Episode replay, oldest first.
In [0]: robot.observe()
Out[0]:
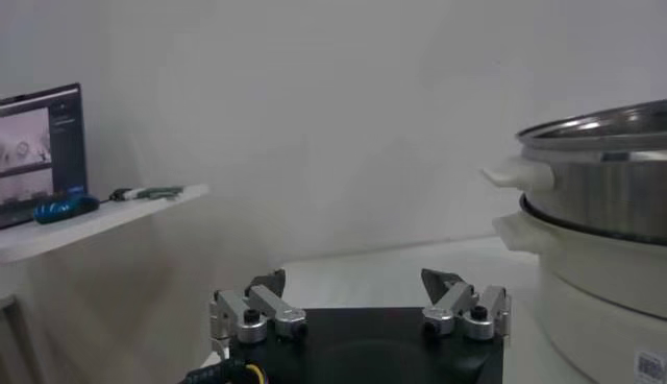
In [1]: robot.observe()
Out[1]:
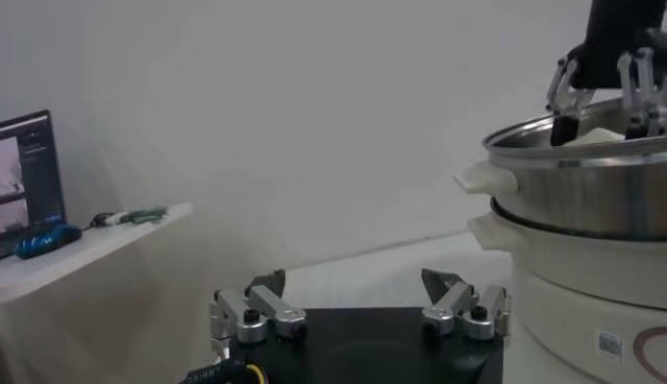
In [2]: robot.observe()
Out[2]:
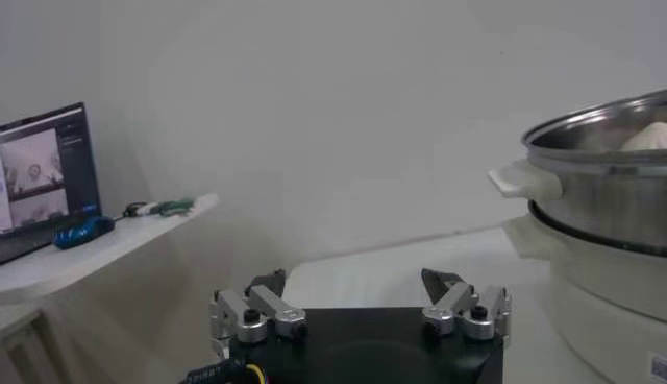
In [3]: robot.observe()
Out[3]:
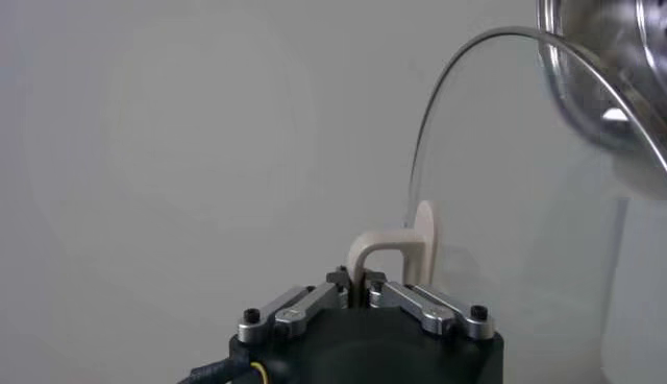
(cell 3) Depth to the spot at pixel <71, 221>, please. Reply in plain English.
The distance between the lens and the spot at pixel <71, 221> is 0.667 metres.
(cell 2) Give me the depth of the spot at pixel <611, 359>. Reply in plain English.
The camera sees the spot at pixel <611, 359> at a depth of 0.284 metres.
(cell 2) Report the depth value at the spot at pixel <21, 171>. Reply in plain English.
The camera is separated from the spot at pixel <21, 171> by 0.709 metres.
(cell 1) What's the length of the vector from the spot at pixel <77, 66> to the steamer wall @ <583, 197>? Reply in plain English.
The steamer wall @ <583, 197> lies at a distance from the spot at pixel <77, 66> of about 0.906 metres.
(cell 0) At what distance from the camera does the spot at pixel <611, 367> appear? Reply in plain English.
The camera's distance to the spot at pixel <611, 367> comes out to 0.266 metres.
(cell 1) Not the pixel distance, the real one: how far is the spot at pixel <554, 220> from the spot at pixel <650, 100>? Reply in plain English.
Measured point to point, the spot at pixel <554, 220> and the spot at pixel <650, 100> are 0.110 metres apart.
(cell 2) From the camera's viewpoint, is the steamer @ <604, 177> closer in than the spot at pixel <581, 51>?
Yep
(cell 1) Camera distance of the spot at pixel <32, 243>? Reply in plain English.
Seen from the camera, the spot at pixel <32, 243> lies at a depth of 0.462 metres.
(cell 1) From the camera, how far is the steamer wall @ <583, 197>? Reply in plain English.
From the look of it, the steamer wall @ <583, 197> is 0.254 metres from the camera.
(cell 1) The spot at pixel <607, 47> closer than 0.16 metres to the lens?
Nope
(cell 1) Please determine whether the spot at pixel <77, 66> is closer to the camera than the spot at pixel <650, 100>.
Nope
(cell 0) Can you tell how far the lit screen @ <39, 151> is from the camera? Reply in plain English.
From where the picture was taken, the lit screen @ <39, 151> is about 0.683 metres away.
